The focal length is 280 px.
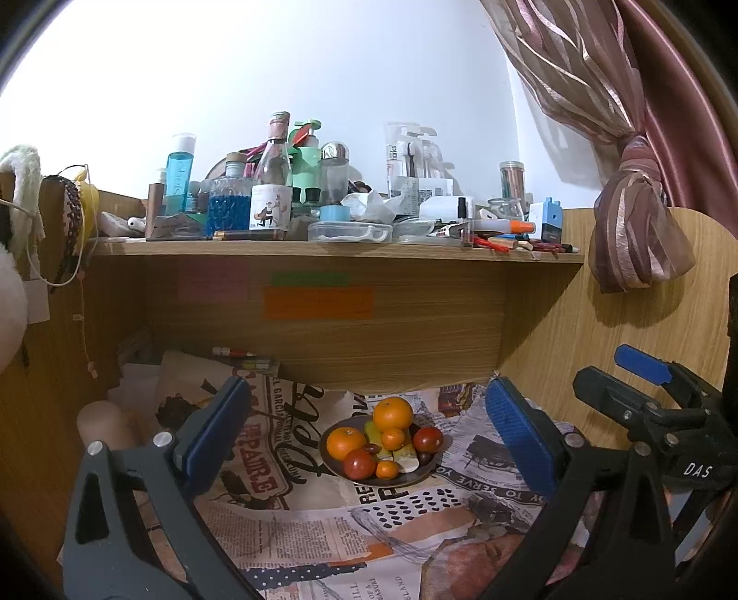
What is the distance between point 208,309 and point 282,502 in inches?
14.28

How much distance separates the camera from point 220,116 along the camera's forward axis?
420 millimetres

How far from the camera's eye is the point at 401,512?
29.6cm

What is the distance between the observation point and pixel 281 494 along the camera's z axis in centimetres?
31.4

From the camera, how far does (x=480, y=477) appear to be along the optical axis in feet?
1.164

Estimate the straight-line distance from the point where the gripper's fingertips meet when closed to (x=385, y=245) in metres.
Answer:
0.198

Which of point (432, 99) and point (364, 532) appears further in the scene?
point (432, 99)

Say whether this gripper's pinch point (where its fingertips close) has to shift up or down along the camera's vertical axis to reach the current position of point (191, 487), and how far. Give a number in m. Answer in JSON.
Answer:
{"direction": "down", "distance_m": 0.017}

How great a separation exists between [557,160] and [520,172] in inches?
4.03

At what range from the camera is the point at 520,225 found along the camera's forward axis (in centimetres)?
38.5

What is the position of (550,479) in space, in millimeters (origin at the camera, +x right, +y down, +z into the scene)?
(50, 50, 54)

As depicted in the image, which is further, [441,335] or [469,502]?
[441,335]

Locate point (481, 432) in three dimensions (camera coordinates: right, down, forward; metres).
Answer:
(0.218, 0.261, 0.473)

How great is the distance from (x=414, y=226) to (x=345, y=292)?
0.232m

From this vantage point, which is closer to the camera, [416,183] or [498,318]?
[416,183]

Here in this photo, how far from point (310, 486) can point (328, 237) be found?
13.42 inches

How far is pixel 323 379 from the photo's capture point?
55.0 cm

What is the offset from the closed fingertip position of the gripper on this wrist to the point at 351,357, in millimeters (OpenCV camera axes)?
(-35, 85, 425)

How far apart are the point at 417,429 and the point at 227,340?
15.58 inches

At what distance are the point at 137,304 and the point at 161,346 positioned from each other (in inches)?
4.05

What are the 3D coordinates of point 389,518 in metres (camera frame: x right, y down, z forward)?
(0.027, 0.288, 0.286)

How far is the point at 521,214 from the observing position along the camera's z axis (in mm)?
446

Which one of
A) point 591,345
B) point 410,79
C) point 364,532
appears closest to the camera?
point 364,532

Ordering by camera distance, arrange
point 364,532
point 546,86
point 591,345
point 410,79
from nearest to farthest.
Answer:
point 364,532 < point 546,86 < point 591,345 < point 410,79

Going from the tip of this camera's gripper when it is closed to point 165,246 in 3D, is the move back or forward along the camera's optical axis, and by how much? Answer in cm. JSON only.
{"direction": "forward", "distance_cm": 12.2}

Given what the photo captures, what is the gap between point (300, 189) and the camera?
37.4 centimetres

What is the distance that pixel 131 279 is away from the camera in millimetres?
382
